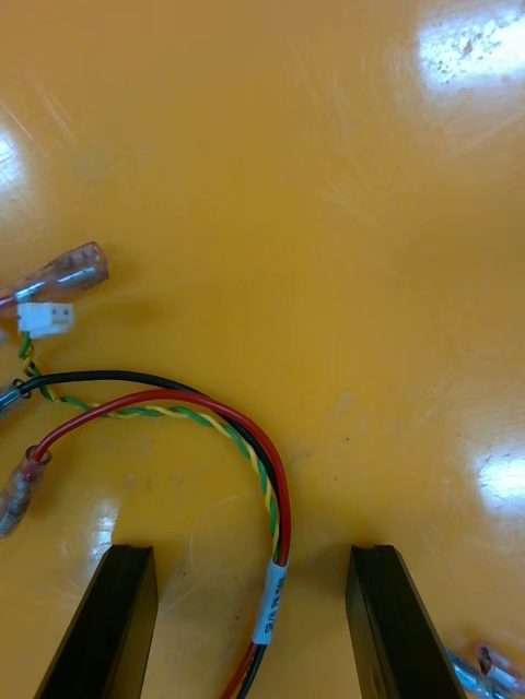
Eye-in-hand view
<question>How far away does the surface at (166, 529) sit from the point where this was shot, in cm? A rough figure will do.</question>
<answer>10 cm</answer>
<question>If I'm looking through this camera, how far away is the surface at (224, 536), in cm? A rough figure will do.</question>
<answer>10 cm</answer>
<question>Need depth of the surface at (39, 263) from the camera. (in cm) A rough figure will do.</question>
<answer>8 cm</answer>
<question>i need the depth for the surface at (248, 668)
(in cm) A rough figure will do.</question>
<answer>11 cm</answer>
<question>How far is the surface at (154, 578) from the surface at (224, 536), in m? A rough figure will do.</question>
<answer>0.02 m</answer>
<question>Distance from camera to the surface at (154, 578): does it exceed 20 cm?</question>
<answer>Nope</answer>
